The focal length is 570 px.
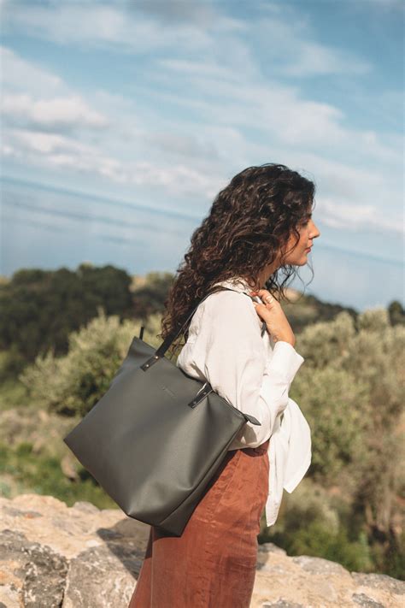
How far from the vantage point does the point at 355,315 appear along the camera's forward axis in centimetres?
3089

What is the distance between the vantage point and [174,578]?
87.7 inches

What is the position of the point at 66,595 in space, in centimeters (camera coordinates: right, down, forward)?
(-78, 167, 329)

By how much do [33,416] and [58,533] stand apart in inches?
637

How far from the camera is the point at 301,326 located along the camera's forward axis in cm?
2648

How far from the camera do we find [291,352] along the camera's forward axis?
232cm

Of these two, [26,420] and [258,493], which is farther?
[26,420]

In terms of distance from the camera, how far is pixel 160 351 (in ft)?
7.55

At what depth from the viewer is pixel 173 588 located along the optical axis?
88.0 inches

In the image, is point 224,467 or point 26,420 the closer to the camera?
point 224,467

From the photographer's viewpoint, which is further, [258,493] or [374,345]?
[374,345]

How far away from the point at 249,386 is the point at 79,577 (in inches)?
82.7

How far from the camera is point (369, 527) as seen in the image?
549 inches

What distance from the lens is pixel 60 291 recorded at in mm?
32094

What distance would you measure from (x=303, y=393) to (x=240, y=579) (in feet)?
39.1

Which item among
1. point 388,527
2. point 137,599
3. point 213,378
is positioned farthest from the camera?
point 388,527

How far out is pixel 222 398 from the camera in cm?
210

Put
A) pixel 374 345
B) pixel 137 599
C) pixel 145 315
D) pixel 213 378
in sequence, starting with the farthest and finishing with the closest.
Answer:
pixel 145 315 > pixel 374 345 > pixel 137 599 > pixel 213 378

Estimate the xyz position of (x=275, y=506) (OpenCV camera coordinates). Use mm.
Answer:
(324, 897, 2533)

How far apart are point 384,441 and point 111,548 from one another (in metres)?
11.7

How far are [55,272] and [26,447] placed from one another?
22268mm

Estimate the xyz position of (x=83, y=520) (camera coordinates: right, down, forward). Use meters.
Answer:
(-0.92, 1.66, 4.40)

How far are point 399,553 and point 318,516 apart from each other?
119 inches
